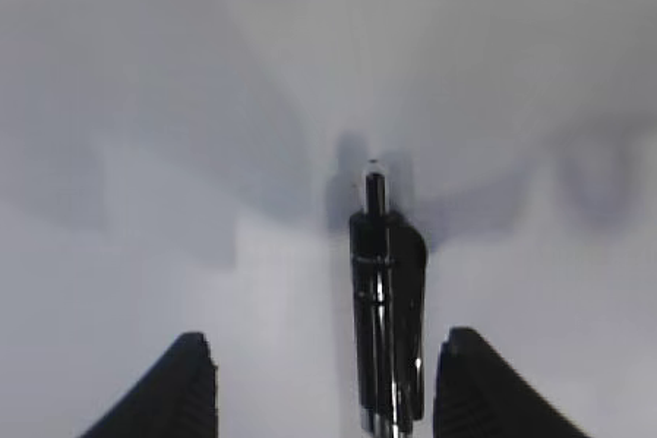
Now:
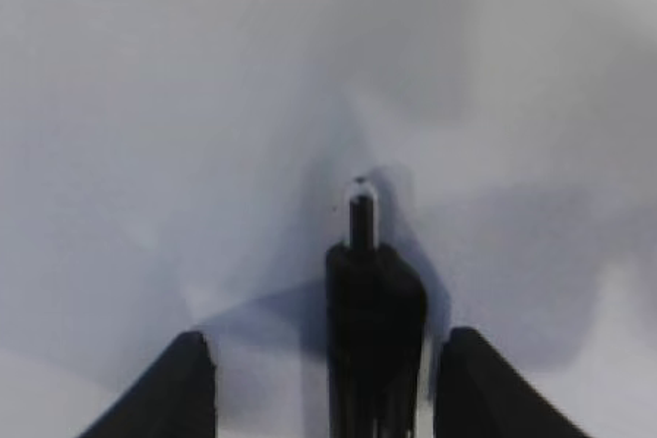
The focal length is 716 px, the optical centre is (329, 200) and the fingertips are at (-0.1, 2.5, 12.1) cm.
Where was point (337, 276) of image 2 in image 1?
[358, 235]
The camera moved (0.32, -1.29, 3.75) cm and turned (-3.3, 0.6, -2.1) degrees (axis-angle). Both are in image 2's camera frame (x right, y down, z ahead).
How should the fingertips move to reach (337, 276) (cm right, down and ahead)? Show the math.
Match in image 1: (358, 235)
Lens distortion: small
With the camera's turn undone = (358, 235) rotated by (3.3, -0.6, 2.1) degrees = (350, 195)
Disparity in y = 195 - 276 = -81 px
Pixels from centre = 195 - 200 = -5 px
Depth = (focal length · move down - pixels from centre · move ahead) / disparity = (716 · (-1.29) - (-5) · 3.75) / (-81) = (-923.64 - (-18.75)) / (-81) = -904.89 / (-81) = 11.2 cm
Right of the camera = (x - centre x) · depth / focal length = (337 - 329) · 11.2 / 716 = 0.1 cm
Down from the camera = (y - centre y) · depth / focal length = (276 - 200) · 11.2 / 716 = 1.2 cm
From the fingertips = (right, down, depth) - fingertips = (0.1, 1.2, 11.2) - (-0.1, 2.5, 12.1) = (0.2, -1.3, -0.9) cm
Would the fingertips close on that exact spot? maybe
